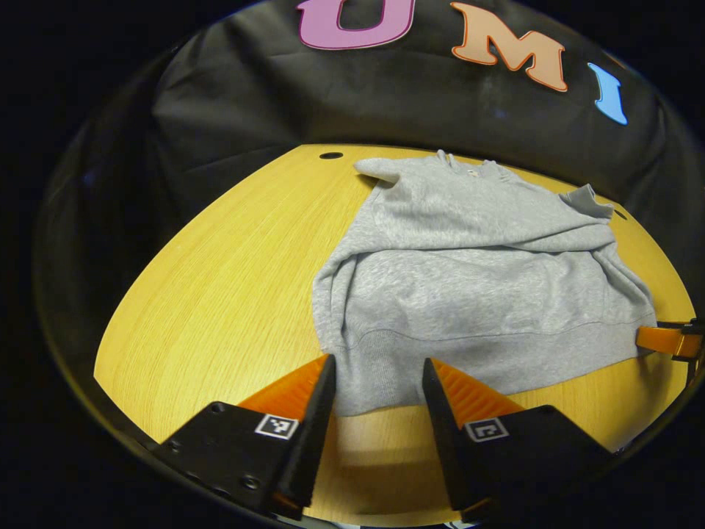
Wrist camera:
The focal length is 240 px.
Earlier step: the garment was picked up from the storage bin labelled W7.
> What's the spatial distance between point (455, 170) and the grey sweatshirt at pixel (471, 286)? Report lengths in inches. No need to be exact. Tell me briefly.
Around 12 inches, point to point.
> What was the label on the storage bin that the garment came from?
The storage bin was labelled W7.
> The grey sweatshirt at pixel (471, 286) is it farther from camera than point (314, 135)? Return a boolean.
false
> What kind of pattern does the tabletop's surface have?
It has a fine, streaky wood-grain pattern.
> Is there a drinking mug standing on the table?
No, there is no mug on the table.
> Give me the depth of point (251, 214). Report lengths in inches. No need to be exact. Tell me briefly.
Depth: 11 inches.
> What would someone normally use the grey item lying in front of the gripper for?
Wearing to keep warm
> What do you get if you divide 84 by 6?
Dividing 84 by 6 gives 14.
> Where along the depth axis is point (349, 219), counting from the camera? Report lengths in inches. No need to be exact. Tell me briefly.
About 10 inches from the camera.
